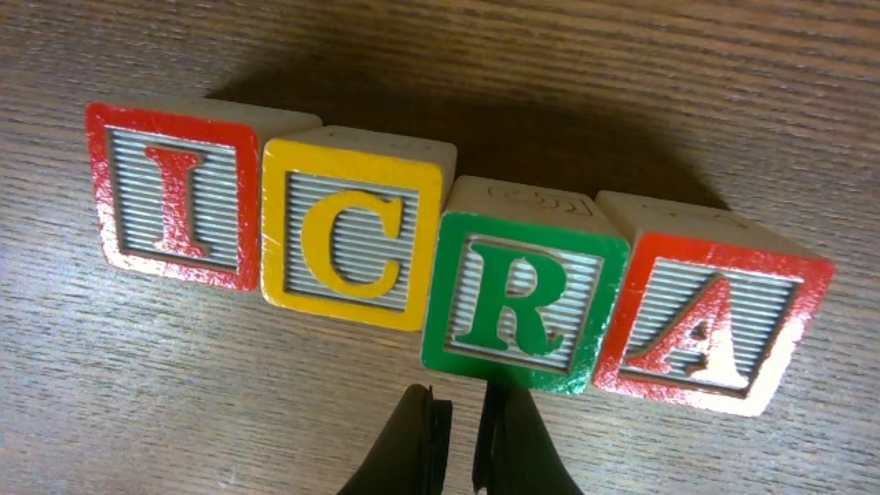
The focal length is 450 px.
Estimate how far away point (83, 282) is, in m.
0.119
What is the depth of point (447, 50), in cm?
9.0
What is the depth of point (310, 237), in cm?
7.4
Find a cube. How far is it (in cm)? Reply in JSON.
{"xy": [532, 249], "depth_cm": 7.0}
